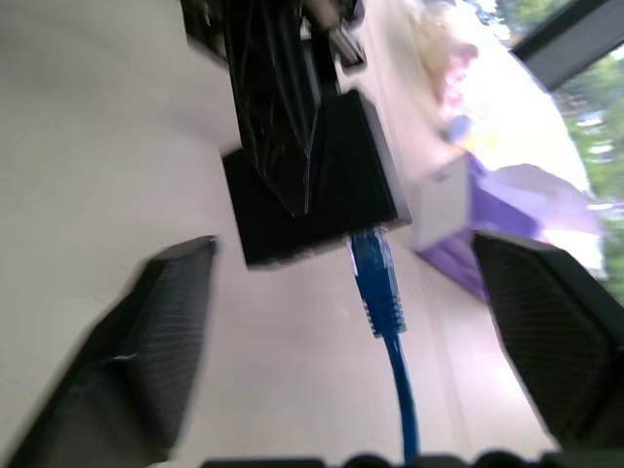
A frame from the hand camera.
From the camera's point of view, is the spot at (120,365) or the spot at (267,23) farther away? Reply in plain English.
The spot at (267,23) is the more distant one.
Tell me the distance from the camera to the spot at (391,211). Reply in plain English.
12.1cm or so.
Of the spot at (516,369) and the spot at (311,105), which lies nearer to the camera? Reply in plain English.
The spot at (516,369).
quick q: the spot at (253,27) under 5.4cm from the cam?
No.
How far is the spot at (341,101) from me, looking through this camera? Reply in plain English.
Depth: 12.6cm.
So how far is the spot at (391,211) from the spot at (253,27)? Reply in plain English.
The distance is about 7.1cm.
Estimate the distance that separates the spot at (267,23) and the spot at (311,105). Reply in plain English.
2.8cm or so.
